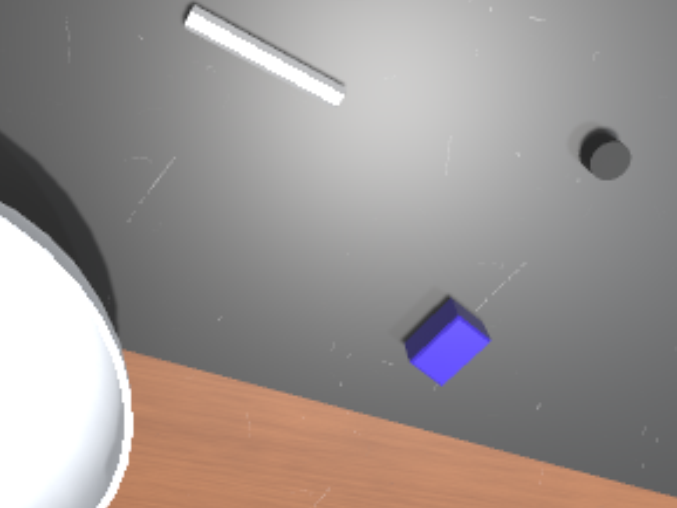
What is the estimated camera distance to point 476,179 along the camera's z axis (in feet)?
1.138

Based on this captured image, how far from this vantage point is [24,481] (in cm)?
35.5

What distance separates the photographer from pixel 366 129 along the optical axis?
33.5cm

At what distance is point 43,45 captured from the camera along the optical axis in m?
0.312

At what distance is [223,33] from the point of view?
30.8cm

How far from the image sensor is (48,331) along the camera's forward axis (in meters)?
0.354

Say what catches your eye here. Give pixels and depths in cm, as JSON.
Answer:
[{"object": "cap", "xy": [605, 155], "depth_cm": 33.2}, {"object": "block", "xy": [446, 342], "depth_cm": 35.5}]
